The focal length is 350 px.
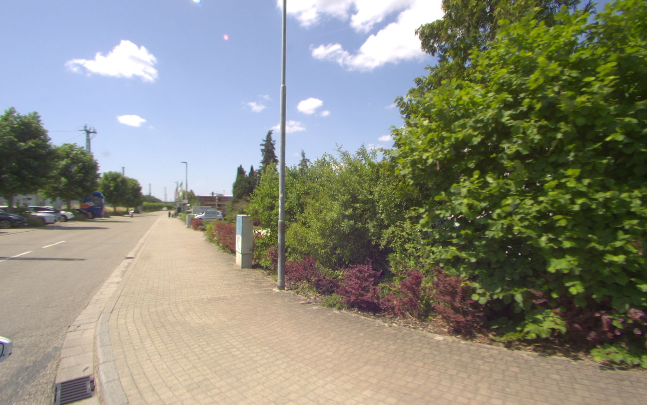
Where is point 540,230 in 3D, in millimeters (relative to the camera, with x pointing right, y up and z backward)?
(2312, -281, -3724)

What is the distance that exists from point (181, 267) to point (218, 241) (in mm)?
5027

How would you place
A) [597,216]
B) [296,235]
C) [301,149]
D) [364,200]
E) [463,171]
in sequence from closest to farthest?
[597,216] → [463,171] → [364,200] → [296,235] → [301,149]

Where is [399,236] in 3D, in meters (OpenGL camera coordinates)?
(1.22, -0.53, -5.60)

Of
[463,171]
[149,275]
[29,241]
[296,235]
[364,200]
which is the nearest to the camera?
[463,171]

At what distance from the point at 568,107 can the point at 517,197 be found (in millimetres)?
998

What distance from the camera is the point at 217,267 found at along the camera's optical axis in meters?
9.37

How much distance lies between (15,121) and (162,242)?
19178mm

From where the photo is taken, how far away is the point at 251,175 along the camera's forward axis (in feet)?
103

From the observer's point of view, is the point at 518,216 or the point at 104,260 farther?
the point at 104,260

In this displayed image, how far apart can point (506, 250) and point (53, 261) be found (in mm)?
11729

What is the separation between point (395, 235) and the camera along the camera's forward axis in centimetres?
584

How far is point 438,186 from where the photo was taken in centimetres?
453

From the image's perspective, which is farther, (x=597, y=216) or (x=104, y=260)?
(x=104, y=260)

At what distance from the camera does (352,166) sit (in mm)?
6741

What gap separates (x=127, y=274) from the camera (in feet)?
26.7

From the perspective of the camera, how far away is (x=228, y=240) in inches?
500

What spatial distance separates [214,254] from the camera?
12164mm

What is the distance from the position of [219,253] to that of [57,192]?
37278 millimetres

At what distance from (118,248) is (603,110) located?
1528cm

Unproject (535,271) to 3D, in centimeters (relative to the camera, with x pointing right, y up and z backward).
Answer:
(236, -73, -389)

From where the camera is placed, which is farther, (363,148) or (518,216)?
(363,148)

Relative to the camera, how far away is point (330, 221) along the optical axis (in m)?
5.88
